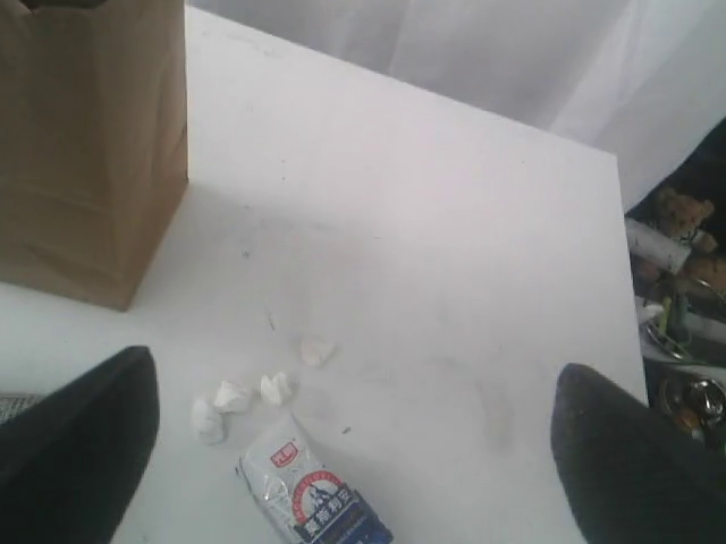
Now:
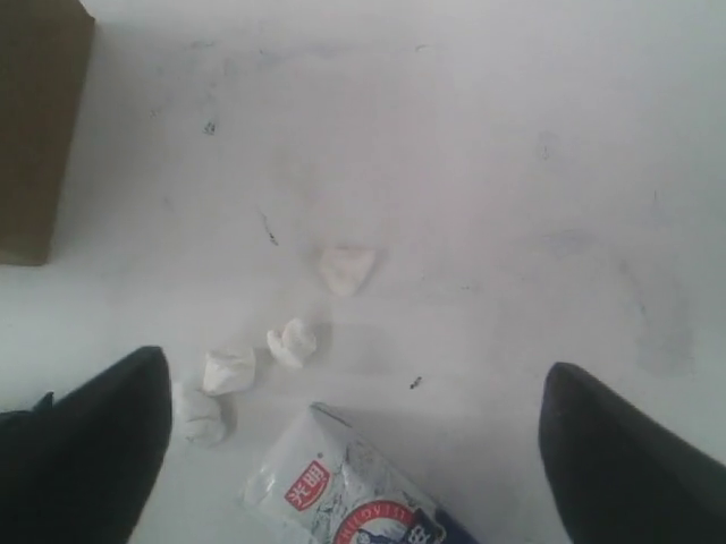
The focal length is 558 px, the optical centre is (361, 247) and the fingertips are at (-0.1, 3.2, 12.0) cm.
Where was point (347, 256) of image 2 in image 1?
[318, 341]
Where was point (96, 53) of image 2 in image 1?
[185, 199]
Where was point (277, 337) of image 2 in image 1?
[269, 380]
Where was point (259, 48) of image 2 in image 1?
[282, 217]
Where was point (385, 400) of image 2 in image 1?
[326, 436]
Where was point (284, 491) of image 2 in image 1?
[270, 455]
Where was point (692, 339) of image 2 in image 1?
[513, 433]
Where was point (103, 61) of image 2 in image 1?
[189, 205]
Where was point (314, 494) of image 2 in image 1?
[288, 460]
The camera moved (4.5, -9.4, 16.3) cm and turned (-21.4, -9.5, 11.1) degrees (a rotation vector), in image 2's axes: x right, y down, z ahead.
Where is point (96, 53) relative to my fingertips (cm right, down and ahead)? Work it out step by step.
Match in image 1: (185, 199)
Lens distortion: small
Corrected for the turn = (185, 199) rotated by (21.4, 9.5, -11.1) degrees = (244, 9)
Disparity in x = 244 - 96 = 148 px
Pixels from centre = 244 - 361 = -117 px
Depth = (focal length · move right - pixels from centre · move ahead) / disparity = (558 · 4.5 - (-117) · 16.3) / 148 = (2511 - (-1907.1)) / 148 = 4418.1 / 148 = 29.9 cm
Right of the camera ≈ -14.0 cm
Down from the camera ≈ -10.2 cm
From the fingertips = (right, down, depth) - fingertips = (-14.0, -10.2, 29.9) - (-0.1, 3.2, 12.0) = (-13.9, -13.4, 17.9) cm
If I closed now, would that point be between the fingertips? no
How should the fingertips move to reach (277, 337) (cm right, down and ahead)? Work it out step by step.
Match in image 1: (269, 380)
Lens distortion: small
Corrected for the turn = (269, 380) rotated by (21.4, 9.5, -11.1) degrees = (370, 175)
Disparity in y = 175 - 337 = -162 px
Pixels from centre = 175 - 247 = -72 px
Depth = (focal length · move down - pixels from centre · move ahead) / disparity = (558 · (-9.4) - (-72) · 16.3) / (-162) = (-5245.2 - (-1173.6)) / (-162) = -4071.6 / (-162) = 25.1 cm
Right of the camera = (x - centre x) · depth / focal length = (277 - 361) · 25.1 / 558 = -3.8 cm
Down from the camera = (y - centre y) · depth / focal length = (337 - 247) · 25.1 / 558 = 4.0 cm
From the fingertips = (right, down, depth) - fingertips = (-3.8, 4.0, 25.1) - (-0.1, 3.2, 12.0) = (-3.7, 0.8, 13.1) cm
If I closed now, would that point be between the fingertips? no
